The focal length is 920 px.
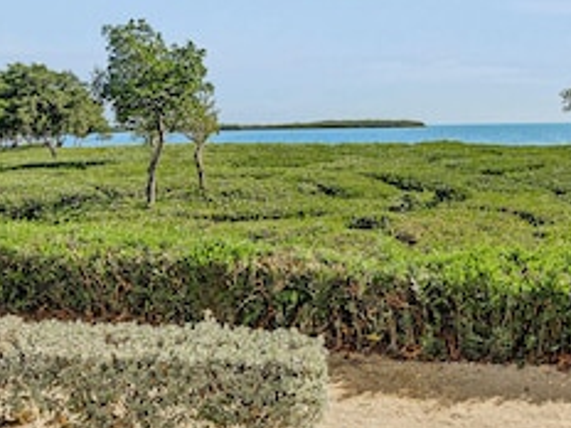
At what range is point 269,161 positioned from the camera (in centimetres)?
2799

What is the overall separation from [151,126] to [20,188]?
15.3ft

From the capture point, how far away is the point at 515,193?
17610mm

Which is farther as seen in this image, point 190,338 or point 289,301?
point 289,301

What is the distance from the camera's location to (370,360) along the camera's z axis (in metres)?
9.30

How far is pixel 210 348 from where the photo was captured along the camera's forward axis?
6256 mm

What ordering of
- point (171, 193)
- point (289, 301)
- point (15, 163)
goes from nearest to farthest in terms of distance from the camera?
point (289, 301)
point (171, 193)
point (15, 163)

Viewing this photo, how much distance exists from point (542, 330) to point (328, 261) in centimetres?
229

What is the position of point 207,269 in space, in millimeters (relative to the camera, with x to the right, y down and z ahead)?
(-803, 573, 10038)

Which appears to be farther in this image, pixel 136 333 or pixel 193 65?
pixel 193 65

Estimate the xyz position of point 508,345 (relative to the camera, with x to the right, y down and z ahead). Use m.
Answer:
(2.15, 1.26, 8.81)

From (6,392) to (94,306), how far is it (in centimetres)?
417

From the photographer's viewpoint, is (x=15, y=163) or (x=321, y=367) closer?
(x=321, y=367)

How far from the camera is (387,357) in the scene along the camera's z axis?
9.32 metres

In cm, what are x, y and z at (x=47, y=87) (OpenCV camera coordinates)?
(-1384, -755, 5522)

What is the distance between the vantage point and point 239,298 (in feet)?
32.7

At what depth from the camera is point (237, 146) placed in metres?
31.4

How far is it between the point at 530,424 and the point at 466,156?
19667 mm

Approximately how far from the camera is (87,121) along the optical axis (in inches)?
2134

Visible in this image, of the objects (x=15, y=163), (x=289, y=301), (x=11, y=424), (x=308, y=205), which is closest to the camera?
(x=11, y=424)

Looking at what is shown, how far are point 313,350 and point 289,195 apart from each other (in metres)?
11.2

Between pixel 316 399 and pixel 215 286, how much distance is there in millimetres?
4184

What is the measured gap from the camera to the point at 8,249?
1128 cm
